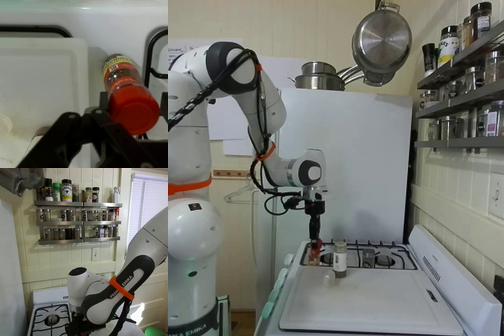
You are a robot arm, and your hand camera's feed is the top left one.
What's the distance to the orange bottle at pixel <121, 70> from the camera position? Use inches. Format: JSON
=> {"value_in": 7.6}
Of the two, the spot at <12, 69> and the spot at <115, 101>, which one is farther back? Format: JSON
=> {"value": "spot at <12, 69>"}
The spot at <35, 154> is how far from the camera? Use inches. Format: JSON
=> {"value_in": 3.4}
What's the distance between the orange bottle at pixel <121, 70> and the spot at <40, 50>? Use inches. Format: JSON
=> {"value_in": 3.9}
Give me the depth of the spot at <85, 48>. Use inches. Format: JSON
=> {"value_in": 8.1}
Given the spot at <40, 50> and the spot at <37, 109>, return the one farther from the camera. Format: JSON
=> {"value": "spot at <37, 109>"}
